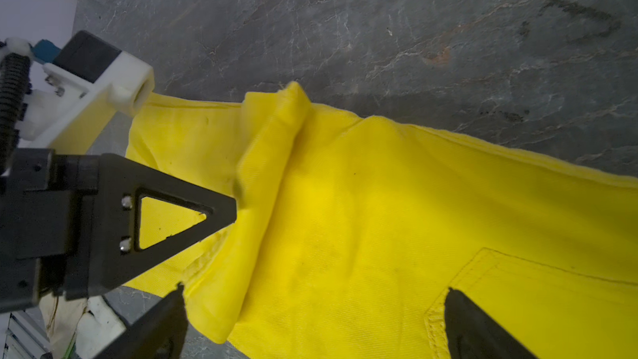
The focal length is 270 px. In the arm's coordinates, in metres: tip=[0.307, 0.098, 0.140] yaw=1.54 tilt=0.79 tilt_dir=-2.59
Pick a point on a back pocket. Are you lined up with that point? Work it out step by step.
Back pocket: at (565, 315)
Where the gripper would land if lowered straight down: (387, 259)
Error right in the picture ≈ 0.095 m
Error up in the picture ≈ -0.020 m
Picture right, in the arm's axes = (cos(yaw), sin(yaw)) = (cos(1.54), sin(1.54)) = (0.031, 1.000)
Picture up, in the arm's axes = (-sin(yaw), cos(yaw)) = (-1.000, 0.031)
Move = error right * picture right + error up * picture up = 0.095 * (0.031, 1.000) + (-0.020) * (-1.000, 0.031) = (0.023, 0.094) m
Goal = tip + move = (0.307, 0.098) + (0.023, 0.094) = (0.330, 0.192) m
Length of the move = sqrt(0.023^2 + 0.094^2) = 0.097 m
Lined up (within 0.02 m)? 0.097 >= 0.02, so no
